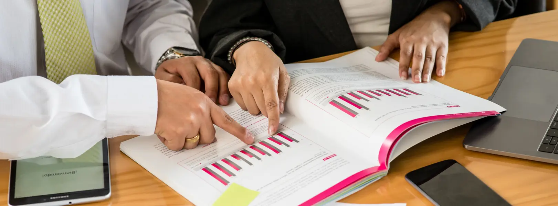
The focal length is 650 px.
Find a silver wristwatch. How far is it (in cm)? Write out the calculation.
Location: (176, 54)
Edge pixels: (157, 61), (197, 50)
Size in the image = sqrt((197 - 157)^2 + (61 - 50)^2) = 41 px
True size: about 6.3 cm
Distance from the camera = focal length * true size / size in the image = 650 * 6.3 / 41 = 99.9 cm
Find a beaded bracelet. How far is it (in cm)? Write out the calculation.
Location: (242, 43)
Edge pixels: (227, 54), (265, 39)
Size in the image = sqrt((265 - 227)^2 + (54 - 39)^2) = 41 px
True size: about 5.9 cm
Distance from the camera = focal length * true size / size in the image = 650 * 5.9 / 41 = 93.5 cm
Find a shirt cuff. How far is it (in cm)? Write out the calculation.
Location: (131, 105)
Edge pixels: (128, 134), (134, 76)
Size in the image = sqrt((134 - 128)^2 + (134 - 76)^2) = 58 px
True size: about 6.6 cm
Distance from the camera = focal length * true size / size in the image = 650 * 6.6 / 58 = 74.0 cm
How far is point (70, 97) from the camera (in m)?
0.700
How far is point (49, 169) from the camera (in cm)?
71.6
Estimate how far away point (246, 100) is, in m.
0.813
